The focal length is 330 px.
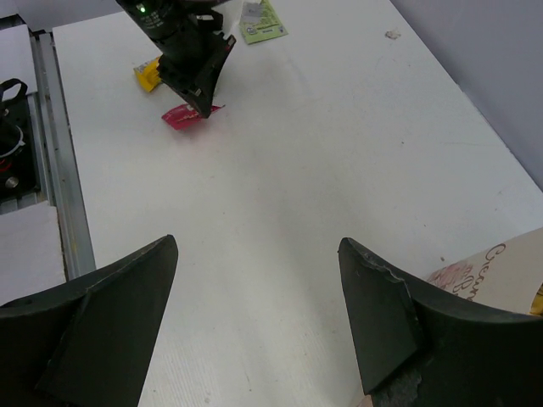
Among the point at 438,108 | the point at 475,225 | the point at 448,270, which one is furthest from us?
the point at 438,108

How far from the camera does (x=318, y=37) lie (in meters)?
0.676

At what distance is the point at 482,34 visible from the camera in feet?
1.840

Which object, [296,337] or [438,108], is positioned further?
[438,108]

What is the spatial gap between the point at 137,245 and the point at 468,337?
500mm

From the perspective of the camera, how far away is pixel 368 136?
0.580 m

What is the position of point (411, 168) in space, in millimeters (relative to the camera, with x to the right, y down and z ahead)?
(234, -68, 556)

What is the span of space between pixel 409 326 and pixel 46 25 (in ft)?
3.011

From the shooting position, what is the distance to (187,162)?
1.816ft

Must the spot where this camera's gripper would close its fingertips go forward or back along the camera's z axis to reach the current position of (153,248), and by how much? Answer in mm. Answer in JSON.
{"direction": "back", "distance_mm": 26}

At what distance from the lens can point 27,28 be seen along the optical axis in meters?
0.671

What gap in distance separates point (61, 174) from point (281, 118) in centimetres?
38.5

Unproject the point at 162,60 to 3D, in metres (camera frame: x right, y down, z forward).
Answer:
(-0.148, -0.200, 0.445)

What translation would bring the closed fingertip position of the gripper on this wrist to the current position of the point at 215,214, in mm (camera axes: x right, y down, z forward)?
(-80, -8, 367)

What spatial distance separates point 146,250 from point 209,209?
1.312ft

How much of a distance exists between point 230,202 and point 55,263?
10.63 inches

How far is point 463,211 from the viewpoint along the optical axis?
20.67 inches

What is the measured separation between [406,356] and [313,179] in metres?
0.475

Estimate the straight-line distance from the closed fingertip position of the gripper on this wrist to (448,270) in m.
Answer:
0.329

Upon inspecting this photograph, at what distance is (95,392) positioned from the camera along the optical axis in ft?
0.270

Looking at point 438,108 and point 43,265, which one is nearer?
point 43,265

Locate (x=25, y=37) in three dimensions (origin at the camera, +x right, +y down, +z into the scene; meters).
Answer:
(-0.495, -0.343, 0.660)

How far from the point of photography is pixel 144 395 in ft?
1.363

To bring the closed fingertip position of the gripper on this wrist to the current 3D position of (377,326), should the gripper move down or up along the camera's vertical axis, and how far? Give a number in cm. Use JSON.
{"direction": "down", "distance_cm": 1.8}

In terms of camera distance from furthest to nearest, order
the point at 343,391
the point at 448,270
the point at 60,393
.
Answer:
the point at 343,391
the point at 448,270
the point at 60,393

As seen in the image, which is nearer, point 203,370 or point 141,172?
point 203,370

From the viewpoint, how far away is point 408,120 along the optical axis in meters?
0.595
